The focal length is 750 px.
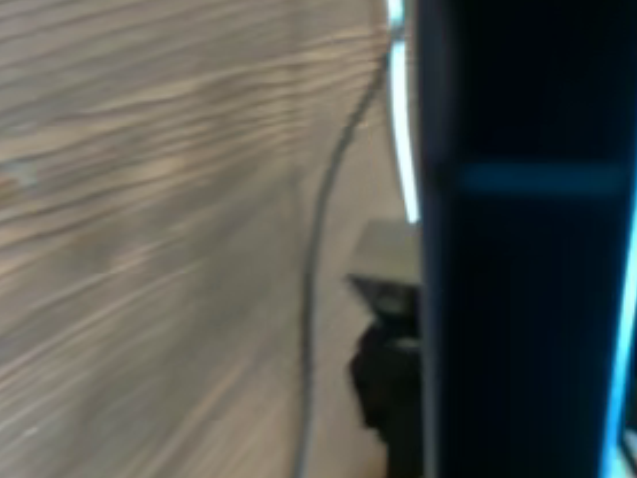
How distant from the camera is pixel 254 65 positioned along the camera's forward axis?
44.9 centimetres

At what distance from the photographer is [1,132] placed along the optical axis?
319mm

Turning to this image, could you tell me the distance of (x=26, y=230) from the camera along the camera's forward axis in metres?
0.331

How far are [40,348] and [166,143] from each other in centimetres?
11.5

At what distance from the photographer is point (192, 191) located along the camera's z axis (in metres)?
0.411

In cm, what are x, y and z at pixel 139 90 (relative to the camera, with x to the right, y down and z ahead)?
(-8.1, -7.0, 37.8)

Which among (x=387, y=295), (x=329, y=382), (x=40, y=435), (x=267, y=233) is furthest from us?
(x=329, y=382)

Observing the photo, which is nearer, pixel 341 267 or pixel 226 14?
pixel 226 14

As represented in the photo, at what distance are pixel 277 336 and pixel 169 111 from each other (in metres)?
0.158

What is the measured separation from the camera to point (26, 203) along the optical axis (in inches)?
13.00

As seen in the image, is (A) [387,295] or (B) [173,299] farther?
(B) [173,299]

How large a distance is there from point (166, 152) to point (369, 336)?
0.511 ft

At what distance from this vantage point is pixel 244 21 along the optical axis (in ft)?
1.447

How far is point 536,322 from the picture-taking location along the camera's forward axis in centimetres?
4.7

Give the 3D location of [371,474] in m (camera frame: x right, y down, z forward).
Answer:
(0.043, 0.188, 0.599)

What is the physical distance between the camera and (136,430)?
15.18 inches

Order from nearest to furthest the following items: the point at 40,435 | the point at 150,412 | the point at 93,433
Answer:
1. the point at 40,435
2. the point at 93,433
3. the point at 150,412

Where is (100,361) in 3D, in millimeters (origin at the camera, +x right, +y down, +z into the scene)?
(-96, 56, 365)

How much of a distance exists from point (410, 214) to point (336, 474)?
21.1 cm

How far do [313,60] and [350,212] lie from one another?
113mm

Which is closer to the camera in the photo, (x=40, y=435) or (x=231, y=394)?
(x=40, y=435)

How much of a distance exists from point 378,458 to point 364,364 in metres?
0.336

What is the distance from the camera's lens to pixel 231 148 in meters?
0.436
